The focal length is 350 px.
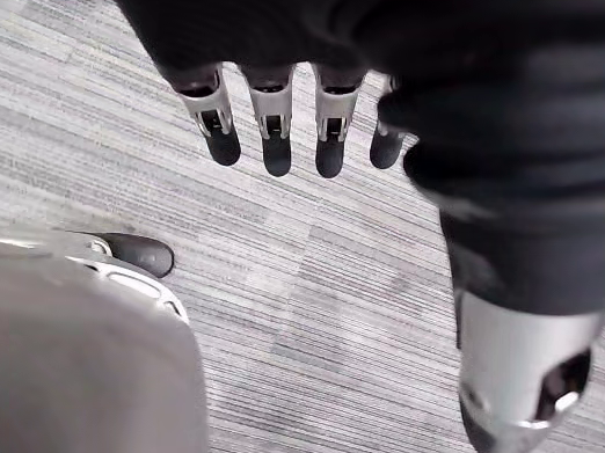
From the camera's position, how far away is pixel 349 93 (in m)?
0.137

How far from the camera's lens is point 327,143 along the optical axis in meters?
0.174

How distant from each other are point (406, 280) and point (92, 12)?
2.216 ft

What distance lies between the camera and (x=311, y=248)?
0.591 metres

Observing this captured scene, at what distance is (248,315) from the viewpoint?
54.8 cm

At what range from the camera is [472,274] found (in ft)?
0.242

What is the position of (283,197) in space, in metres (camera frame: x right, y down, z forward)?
(-0.032, -0.048, 0.598)

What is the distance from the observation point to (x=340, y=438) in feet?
1.760

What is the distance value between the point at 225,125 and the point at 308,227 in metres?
0.447

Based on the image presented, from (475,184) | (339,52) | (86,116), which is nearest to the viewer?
(475,184)

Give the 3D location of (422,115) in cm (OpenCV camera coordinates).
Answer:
(2.1, -2.0, 6.3)

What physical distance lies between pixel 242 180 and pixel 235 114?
4.48 inches

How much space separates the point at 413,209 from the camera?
64.8 centimetres

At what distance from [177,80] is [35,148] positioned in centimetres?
55.0

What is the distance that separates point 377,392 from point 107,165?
55.9 centimetres

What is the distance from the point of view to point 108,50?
1.920ft

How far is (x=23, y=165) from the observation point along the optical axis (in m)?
0.527

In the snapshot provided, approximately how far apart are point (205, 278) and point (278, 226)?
5.65 inches

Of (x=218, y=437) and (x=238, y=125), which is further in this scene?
(x=238, y=125)

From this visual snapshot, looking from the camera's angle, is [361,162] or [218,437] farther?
[361,162]

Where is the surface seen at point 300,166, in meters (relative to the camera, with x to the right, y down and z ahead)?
(-0.003, -0.104, 0.617)

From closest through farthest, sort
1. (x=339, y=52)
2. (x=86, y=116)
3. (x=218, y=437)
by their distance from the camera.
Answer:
(x=339, y=52) → (x=218, y=437) → (x=86, y=116)
